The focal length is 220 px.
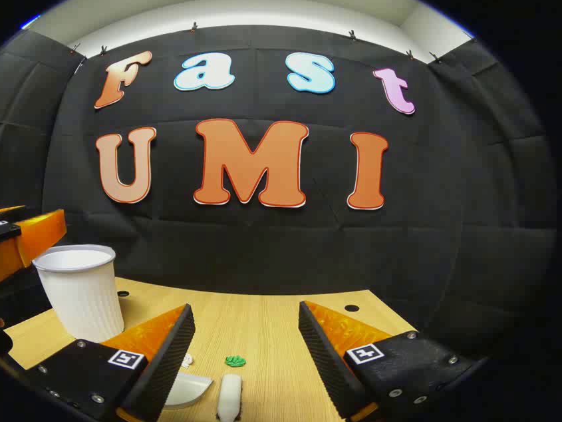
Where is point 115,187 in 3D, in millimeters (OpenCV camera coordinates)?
(-591, -100, 596)

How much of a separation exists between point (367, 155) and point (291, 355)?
0.722 m

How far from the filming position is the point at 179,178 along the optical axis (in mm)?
642

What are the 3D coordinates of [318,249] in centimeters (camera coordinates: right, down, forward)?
(13.2, 14.8, 70.8)

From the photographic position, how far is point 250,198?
66.9 cm

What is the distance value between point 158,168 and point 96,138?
14.47 inches

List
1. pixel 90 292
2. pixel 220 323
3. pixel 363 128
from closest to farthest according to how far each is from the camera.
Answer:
pixel 90 292 < pixel 220 323 < pixel 363 128

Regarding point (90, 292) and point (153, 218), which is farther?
point (153, 218)

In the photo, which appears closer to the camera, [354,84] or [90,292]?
[90,292]

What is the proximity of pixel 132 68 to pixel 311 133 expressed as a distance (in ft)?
2.817

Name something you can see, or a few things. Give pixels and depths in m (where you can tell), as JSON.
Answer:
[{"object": "white scrap", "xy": [187, 359]}, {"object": "white ribbed bin", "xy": [81, 291], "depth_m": 0.241}, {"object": "small white broom", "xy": [229, 397]}, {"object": "white dustpan", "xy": [189, 389]}, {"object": "green scrap", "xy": [235, 361], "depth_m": 0.343}, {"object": "wooden desktop", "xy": [277, 338], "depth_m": 0.460}]

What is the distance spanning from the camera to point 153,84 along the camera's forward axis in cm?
59.3

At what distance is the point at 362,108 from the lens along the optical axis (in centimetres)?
69.0

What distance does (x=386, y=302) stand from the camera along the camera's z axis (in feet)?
2.484

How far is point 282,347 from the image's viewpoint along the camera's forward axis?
0.420m

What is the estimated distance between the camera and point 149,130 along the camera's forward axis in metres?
0.600

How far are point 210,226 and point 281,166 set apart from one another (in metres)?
0.321

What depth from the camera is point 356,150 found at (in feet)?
2.273
